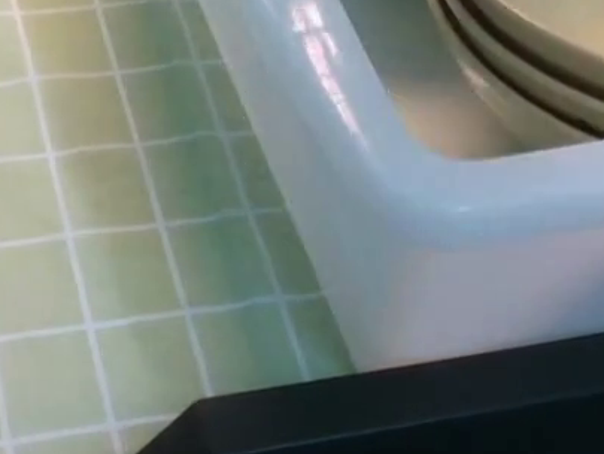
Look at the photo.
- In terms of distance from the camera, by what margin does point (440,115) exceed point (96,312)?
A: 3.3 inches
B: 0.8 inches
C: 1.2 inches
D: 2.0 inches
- A
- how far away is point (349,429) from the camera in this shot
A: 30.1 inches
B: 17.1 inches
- B
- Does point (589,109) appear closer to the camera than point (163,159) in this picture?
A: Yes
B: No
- A
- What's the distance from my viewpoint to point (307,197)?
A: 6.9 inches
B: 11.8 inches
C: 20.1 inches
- C
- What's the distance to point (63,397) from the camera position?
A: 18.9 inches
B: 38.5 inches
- A
